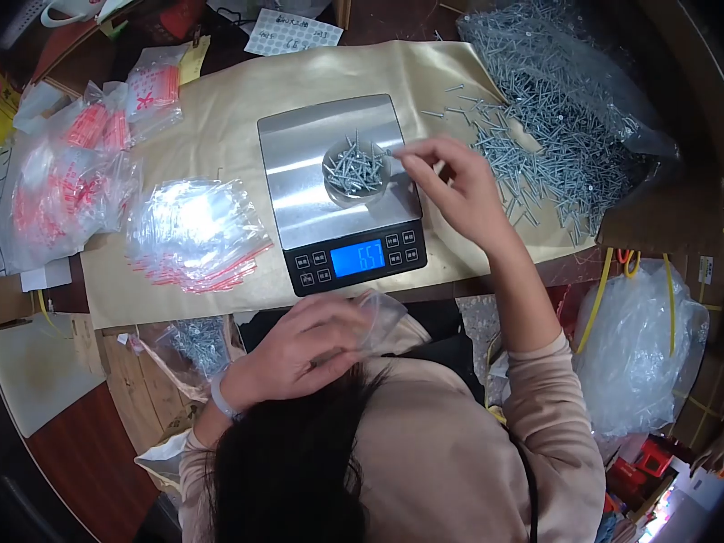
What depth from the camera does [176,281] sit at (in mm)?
305

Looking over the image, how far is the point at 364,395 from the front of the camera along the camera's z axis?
244 millimetres

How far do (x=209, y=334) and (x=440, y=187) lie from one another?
1.681 feet

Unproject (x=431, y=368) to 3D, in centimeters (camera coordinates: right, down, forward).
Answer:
(8.7, 12.1, 32.6)

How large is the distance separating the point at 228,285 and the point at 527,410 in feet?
1.245

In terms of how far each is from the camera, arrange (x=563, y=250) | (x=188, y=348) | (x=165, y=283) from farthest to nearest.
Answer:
(x=188, y=348)
(x=563, y=250)
(x=165, y=283)

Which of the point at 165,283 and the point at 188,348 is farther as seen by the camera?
the point at 188,348

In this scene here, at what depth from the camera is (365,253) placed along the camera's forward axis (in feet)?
1.063

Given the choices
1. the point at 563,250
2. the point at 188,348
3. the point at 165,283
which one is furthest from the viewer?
the point at 188,348

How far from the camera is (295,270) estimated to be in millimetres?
316

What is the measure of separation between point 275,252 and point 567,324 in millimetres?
695

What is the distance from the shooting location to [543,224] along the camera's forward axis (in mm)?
358

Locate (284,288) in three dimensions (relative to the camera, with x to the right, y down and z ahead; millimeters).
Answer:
(-96, 22, 334)

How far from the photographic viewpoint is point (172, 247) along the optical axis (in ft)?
0.981

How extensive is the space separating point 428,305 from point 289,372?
0.856 feet

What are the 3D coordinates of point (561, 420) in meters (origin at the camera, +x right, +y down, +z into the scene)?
(0.197, 0.147, 0.191)

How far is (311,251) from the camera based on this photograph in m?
0.312

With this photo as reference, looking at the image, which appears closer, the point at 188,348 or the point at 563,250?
the point at 563,250

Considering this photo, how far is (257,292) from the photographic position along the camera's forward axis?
0.329 metres

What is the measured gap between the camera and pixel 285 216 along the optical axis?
0.290 m

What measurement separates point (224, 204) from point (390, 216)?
202 mm

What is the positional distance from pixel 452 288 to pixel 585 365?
0.401 metres
